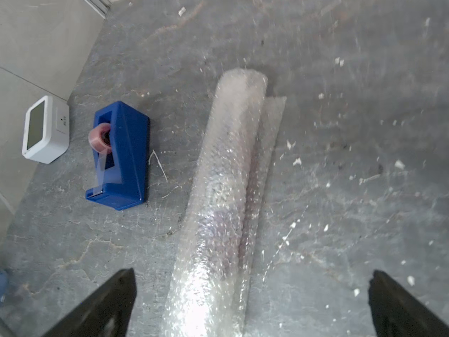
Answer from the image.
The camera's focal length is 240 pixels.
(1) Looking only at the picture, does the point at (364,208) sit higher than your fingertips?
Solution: Yes.
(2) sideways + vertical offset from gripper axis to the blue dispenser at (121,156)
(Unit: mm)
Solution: Left 209 millimeters, then down 90 millimeters.
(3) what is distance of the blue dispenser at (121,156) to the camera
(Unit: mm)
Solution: 367 millimeters.
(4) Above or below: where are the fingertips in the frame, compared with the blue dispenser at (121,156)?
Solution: Below.
